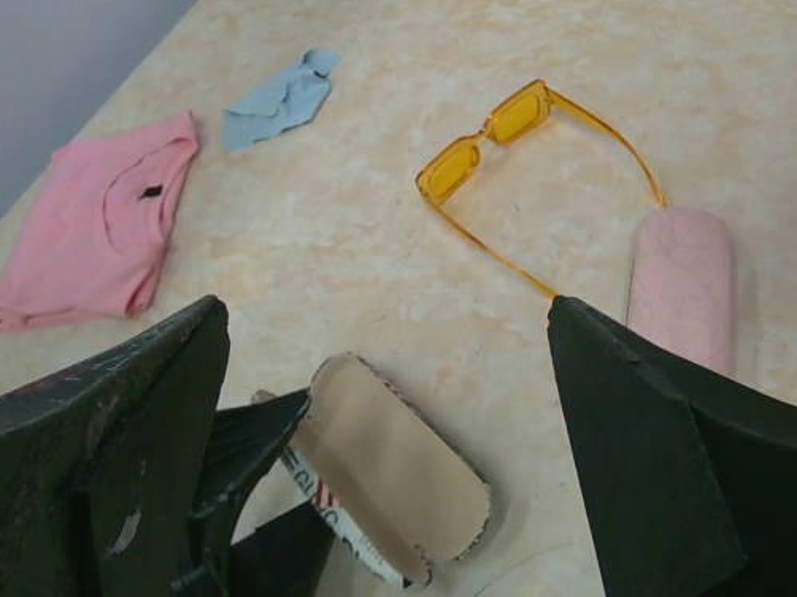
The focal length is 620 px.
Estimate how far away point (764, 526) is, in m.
0.063
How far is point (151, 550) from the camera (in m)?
0.101
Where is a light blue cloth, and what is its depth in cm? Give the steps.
Position in the image: (286, 102)
Opposite edges: (225, 145), (334, 68)
Size in the image = sqrt((334 - 225)^2 + (145 - 68)^2) = 133 px
Physical size ≈ 14.7 cm
Distance from the camera = focal length * physical size / size in the image = 620 * 14.7 / 133 = 68.5 cm
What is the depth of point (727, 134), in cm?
49.5
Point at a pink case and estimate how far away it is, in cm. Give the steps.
Position in the image: (681, 305)
Opposite edges: (631, 292), (734, 292)
Size in the image = 734 - 631 = 103 px
Physical size ≈ 6.3 cm
Distance from the camera = focal length * physical size / size in the image = 620 * 6.3 / 103 = 37.9 cm
